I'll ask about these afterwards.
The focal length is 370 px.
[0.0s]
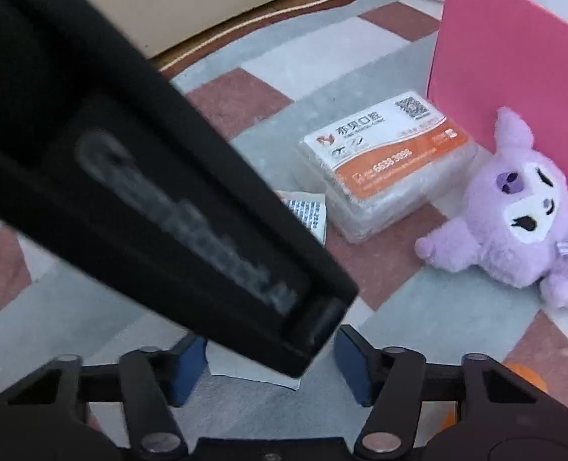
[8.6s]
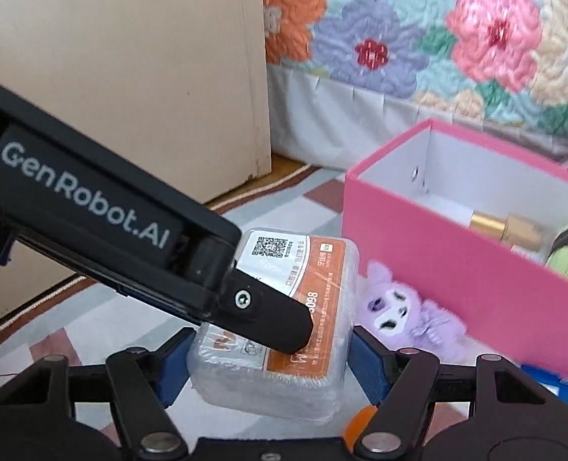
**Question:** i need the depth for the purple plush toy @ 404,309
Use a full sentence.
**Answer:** The depth at the purple plush toy @ 404,309 is 12.0 inches.

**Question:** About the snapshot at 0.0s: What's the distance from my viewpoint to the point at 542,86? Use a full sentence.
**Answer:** The distance from the camera to the point at 542,86 is 6.1 inches.

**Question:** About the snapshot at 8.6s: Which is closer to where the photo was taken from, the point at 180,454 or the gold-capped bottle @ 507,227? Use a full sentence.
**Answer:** Comparing how far the point at 180,454 and the gold-capped bottle @ 507,227 are from the camera, the nearer is the point at 180,454.

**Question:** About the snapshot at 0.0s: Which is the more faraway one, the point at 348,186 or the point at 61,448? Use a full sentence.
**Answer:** Ranking the point at 348,186 and the point at 61,448 by depth, the farther comes out as the point at 348,186.

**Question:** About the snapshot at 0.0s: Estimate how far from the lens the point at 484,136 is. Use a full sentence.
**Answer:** From the lens, the point at 484,136 is about 8.4 inches away.

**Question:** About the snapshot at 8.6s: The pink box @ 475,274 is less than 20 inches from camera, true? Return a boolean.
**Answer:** true

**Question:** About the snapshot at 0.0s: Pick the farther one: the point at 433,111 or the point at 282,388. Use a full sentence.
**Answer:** Of the point at 433,111 and the point at 282,388, the one sitting further away is the point at 433,111.

